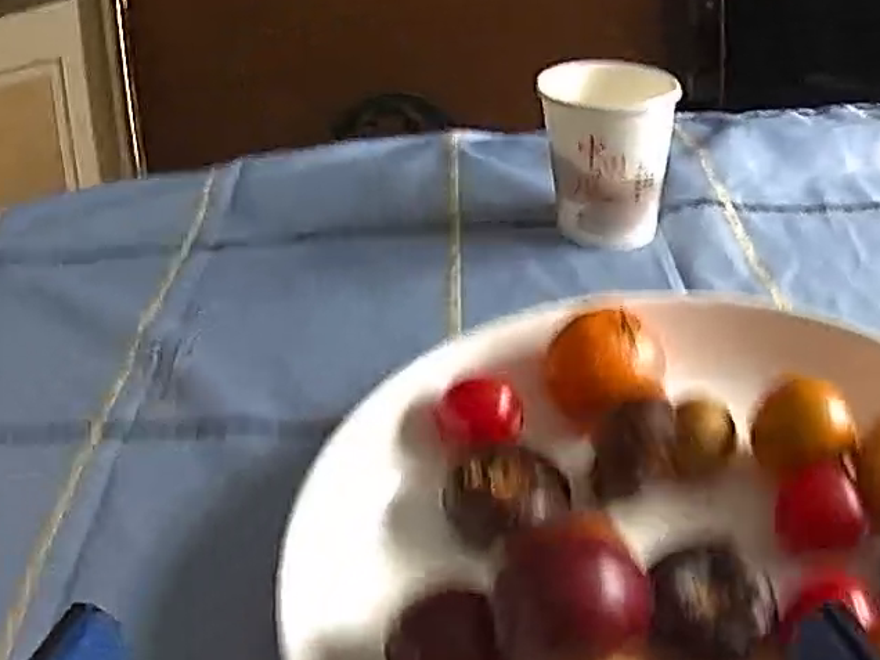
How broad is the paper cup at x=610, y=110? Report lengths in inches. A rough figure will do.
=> Best guess: 2 in.
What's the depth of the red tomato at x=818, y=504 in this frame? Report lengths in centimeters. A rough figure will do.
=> 25 cm.
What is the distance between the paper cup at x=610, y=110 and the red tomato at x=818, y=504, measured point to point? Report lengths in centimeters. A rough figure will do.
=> I'd say 22 cm.
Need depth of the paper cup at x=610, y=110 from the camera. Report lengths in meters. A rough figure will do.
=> About 0.39 m from the camera.
